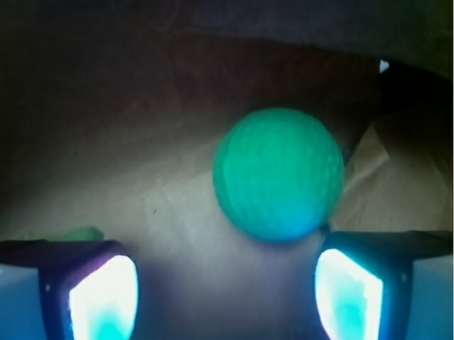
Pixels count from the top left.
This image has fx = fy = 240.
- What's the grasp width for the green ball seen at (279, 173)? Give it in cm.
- 3.7 centimetres
